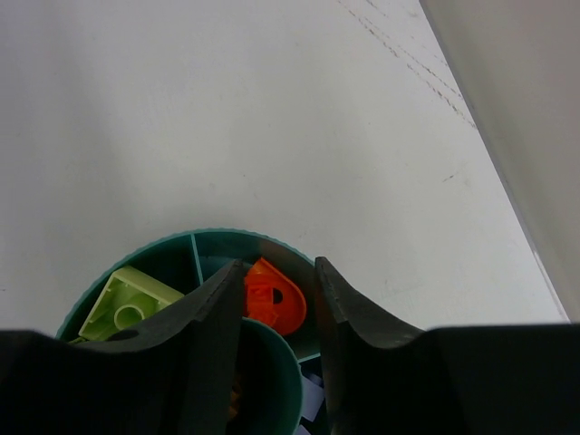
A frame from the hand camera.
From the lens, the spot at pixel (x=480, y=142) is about 388 millimeters away.
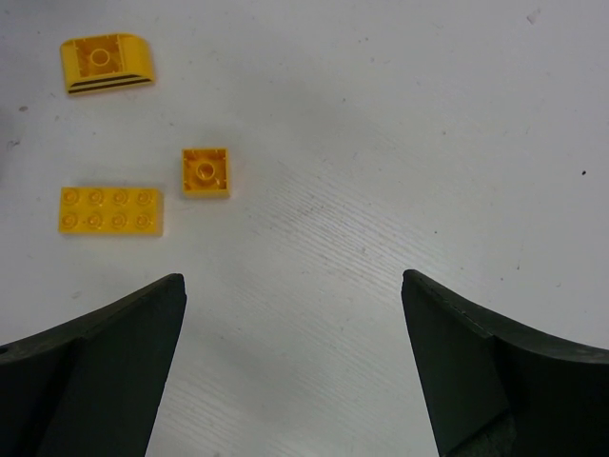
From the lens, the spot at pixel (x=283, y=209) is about 287 millimeters away.
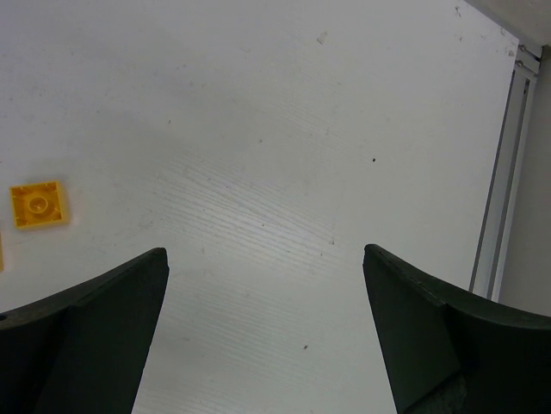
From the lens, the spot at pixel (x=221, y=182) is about 318 millimeters away.
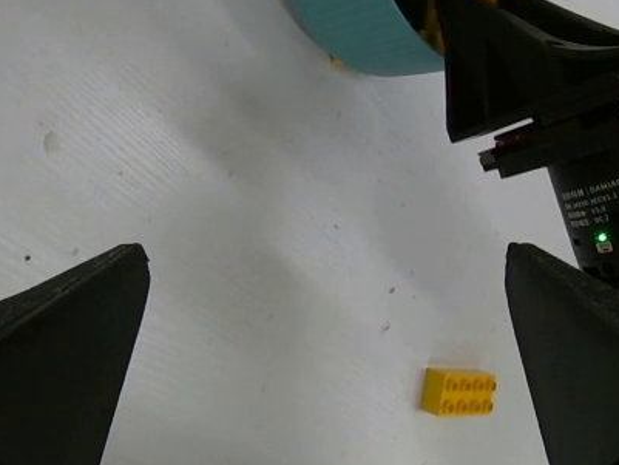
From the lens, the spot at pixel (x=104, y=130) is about 306 millimeters away.
